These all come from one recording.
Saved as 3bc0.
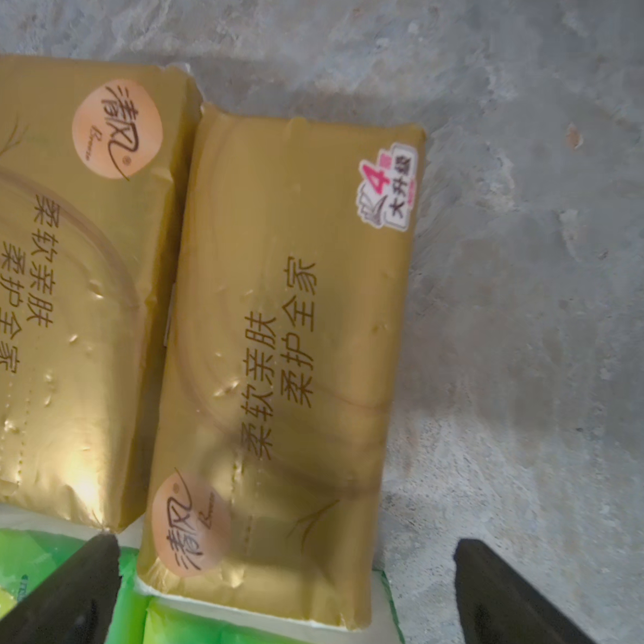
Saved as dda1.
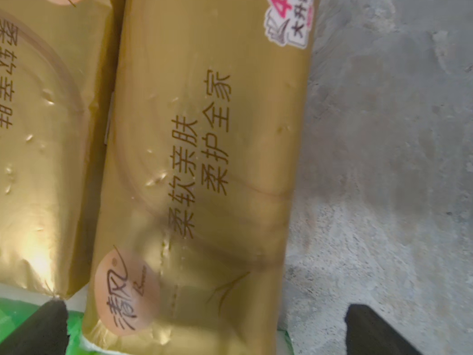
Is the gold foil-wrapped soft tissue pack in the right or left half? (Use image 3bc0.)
Left.
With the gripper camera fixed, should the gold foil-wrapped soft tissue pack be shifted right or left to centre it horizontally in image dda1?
Right.
